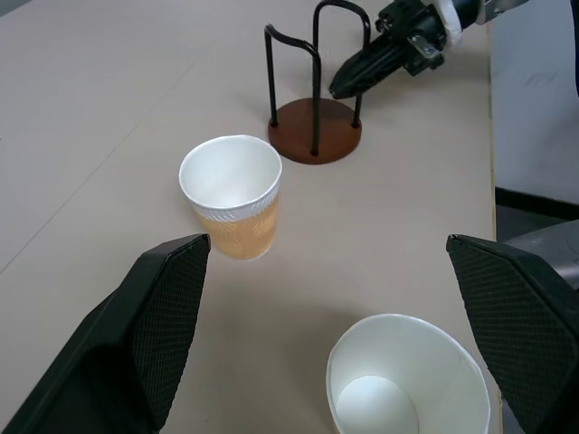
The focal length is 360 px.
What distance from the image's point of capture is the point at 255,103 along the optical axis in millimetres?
427

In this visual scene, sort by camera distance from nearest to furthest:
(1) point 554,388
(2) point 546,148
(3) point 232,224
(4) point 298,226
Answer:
(1) point 554,388 → (3) point 232,224 → (4) point 298,226 → (2) point 546,148

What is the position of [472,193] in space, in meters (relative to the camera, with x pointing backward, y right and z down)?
(-0.337, 0.174, -0.025)

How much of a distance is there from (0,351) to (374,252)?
1.023 feet

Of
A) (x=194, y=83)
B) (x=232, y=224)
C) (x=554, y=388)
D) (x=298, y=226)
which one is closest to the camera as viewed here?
(x=554, y=388)

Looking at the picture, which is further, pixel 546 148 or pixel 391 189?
pixel 546 148

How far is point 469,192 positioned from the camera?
337 mm

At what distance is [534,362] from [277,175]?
0.207 meters

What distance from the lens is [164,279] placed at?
7.2cm

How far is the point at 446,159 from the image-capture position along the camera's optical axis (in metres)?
0.363

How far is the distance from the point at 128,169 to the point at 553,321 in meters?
0.389

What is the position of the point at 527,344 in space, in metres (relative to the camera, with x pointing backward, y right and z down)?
(-0.069, 0.047, 0.025)

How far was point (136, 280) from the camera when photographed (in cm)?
7.0

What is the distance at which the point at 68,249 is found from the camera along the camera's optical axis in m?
0.325

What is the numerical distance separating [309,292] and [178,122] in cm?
25.9

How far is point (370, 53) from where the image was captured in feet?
1.086

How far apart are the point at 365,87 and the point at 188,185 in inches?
7.75

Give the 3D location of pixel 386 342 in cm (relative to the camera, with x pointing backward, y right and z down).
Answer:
(-19.3, 5.3, 6.7)

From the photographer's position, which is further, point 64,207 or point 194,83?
point 194,83

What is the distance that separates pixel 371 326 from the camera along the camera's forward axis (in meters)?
0.182

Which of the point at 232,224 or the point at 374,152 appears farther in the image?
the point at 374,152

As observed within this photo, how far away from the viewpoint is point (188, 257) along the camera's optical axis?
0.283 ft

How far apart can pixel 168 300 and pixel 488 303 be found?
0.238ft
